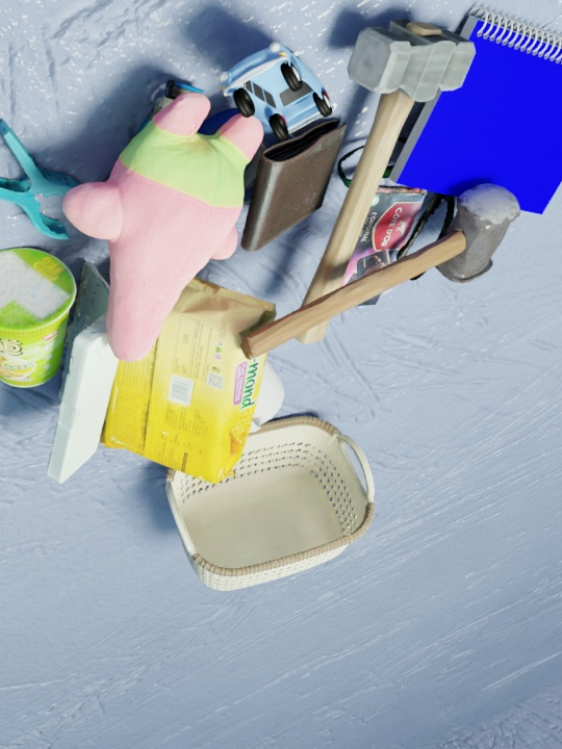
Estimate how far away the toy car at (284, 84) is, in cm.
78.6
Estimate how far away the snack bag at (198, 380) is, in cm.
96.4
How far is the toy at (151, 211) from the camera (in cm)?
82.0
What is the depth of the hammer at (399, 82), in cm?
89.9
